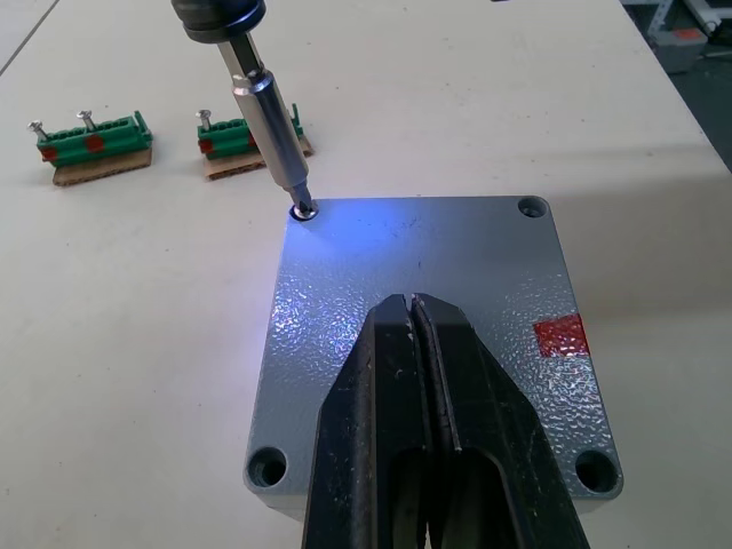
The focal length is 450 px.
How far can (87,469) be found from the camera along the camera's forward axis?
0.458ft

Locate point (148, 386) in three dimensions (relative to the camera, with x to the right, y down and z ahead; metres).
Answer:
(-0.077, 0.039, 0.155)

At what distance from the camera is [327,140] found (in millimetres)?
224

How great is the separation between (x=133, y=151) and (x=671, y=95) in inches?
11.00

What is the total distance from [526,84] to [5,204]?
0.267 meters

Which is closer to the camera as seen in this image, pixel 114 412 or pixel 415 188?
pixel 114 412

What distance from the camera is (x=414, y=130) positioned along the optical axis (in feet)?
0.740

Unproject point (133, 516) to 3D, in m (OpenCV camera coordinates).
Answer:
(-0.071, 0.073, 0.132)

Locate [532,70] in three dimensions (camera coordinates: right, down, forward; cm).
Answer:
(9.1, -11.4, 25.3)

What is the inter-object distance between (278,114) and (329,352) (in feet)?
0.173

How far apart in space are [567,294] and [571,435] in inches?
1.35

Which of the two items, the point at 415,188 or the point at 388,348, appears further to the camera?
the point at 415,188

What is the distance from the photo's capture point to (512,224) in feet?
0.391

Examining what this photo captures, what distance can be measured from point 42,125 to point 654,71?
33.2 centimetres

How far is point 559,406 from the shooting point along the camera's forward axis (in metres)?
0.094

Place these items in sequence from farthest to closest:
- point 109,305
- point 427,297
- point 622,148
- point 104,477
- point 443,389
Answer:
point 622,148, point 109,305, point 104,477, point 427,297, point 443,389

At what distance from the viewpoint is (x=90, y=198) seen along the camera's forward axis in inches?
8.17

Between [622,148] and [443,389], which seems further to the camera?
[622,148]

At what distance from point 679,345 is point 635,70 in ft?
0.564

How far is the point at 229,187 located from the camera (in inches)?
8.23

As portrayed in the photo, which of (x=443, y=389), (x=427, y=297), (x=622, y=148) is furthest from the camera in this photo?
(x=622, y=148)

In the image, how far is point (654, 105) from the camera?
234 mm

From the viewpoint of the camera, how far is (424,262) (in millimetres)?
115
